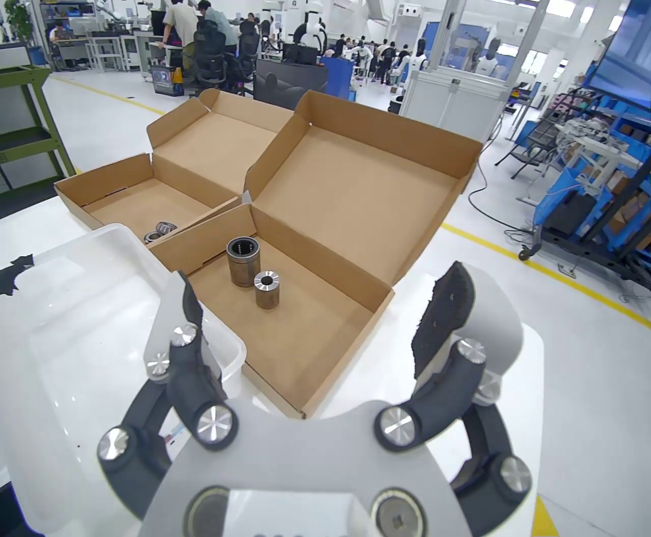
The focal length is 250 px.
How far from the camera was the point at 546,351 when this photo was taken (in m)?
1.079

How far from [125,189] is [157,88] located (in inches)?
156.97

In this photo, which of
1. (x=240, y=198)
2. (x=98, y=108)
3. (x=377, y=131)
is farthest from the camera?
(x=98, y=108)

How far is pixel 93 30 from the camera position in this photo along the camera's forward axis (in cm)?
338.1

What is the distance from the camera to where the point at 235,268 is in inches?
14.85

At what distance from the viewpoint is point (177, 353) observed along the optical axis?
77mm

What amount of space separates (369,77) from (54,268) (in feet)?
22.065

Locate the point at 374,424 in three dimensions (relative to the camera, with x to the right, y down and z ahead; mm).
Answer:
(14, 40, 57)

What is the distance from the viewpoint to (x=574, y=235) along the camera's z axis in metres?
1.607

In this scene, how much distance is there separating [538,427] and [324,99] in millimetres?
597

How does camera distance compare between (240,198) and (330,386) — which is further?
(240,198)

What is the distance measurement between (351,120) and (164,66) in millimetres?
4301

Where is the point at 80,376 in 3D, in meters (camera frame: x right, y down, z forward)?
(-0.298, 0.146, 0.286)

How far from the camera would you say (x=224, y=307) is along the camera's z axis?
1.236 ft

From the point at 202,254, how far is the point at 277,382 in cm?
24.8

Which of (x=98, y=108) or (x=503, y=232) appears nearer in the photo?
(x=503, y=232)

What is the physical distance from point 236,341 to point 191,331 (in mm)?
178

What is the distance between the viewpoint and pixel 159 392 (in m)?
0.075

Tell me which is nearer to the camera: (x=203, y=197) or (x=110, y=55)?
(x=203, y=197)

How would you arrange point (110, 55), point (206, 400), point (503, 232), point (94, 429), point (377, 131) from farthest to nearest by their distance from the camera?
point (110, 55) → point (503, 232) → point (377, 131) → point (94, 429) → point (206, 400)

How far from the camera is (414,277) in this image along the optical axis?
0.464 metres

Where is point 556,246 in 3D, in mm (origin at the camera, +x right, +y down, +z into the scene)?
(1867, -103, 1771)

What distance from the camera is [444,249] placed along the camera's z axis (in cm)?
159.1
